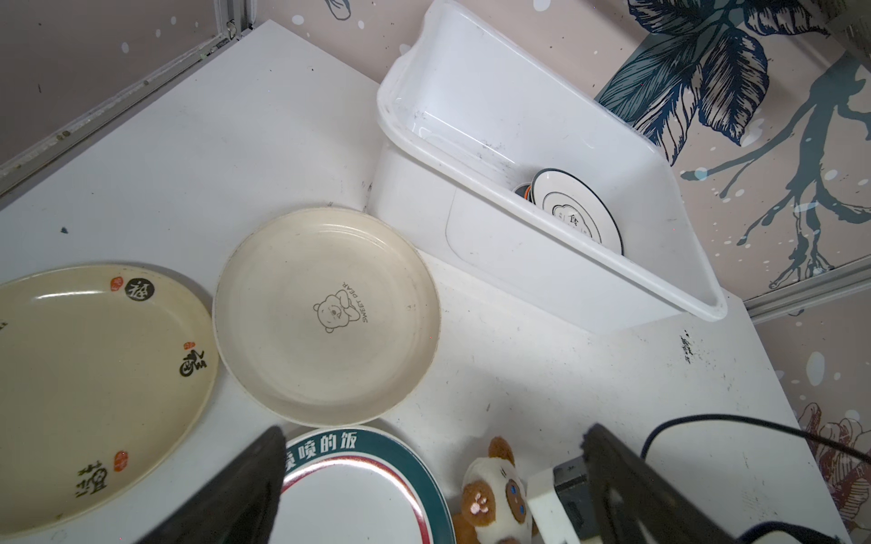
- Quick one: is the panda toy seen at <495, 490> leftward of the tool tip? Return a boolean.
- false
- The panda toy seen at <495, 490> - up or down from the gripper's centerline in the wrist image?
- down
- What's the forward offset of the panda toy seen at <495, 490> from the fingertips along the tool axis?
- 3.2 in
